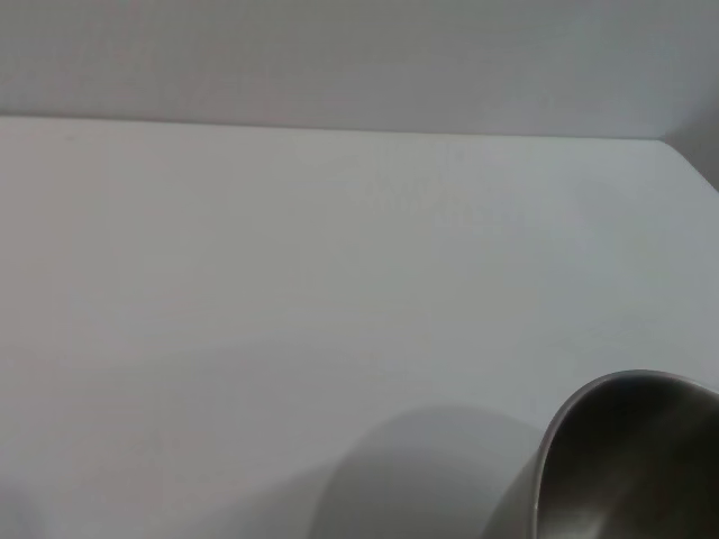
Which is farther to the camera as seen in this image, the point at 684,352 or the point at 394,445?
the point at 684,352

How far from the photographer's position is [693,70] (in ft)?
1.81

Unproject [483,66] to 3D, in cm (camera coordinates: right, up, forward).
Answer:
(8.9, 13.9, 46.5)

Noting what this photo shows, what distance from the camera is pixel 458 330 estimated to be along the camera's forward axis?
36.9cm

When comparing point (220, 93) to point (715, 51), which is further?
point (715, 51)

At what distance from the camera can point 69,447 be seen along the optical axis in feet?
0.86

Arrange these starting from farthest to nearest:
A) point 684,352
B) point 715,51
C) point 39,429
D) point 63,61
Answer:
point 715,51
point 684,352
point 63,61
point 39,429

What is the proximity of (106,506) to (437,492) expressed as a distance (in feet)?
0.45

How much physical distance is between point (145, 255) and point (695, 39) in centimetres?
44.0

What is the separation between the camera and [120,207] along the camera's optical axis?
35.1cm

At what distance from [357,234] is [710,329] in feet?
0.79

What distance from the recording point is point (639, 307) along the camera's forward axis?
17.20 inches

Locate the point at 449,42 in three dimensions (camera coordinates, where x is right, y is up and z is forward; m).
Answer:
(0.062, 0.146, 0.436)

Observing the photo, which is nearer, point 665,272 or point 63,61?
point 63,61

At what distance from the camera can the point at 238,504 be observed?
268mm

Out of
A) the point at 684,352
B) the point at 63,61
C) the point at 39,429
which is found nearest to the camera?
the point at 39,429

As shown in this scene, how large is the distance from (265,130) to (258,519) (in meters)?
0.26

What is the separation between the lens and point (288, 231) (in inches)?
14.98

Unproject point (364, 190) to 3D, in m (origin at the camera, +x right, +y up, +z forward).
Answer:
(0.008, 0.052, 0.430)

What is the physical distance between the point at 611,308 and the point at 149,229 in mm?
277

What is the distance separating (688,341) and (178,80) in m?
0.34

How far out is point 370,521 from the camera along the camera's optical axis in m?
0.28

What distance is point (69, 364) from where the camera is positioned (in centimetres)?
28.4
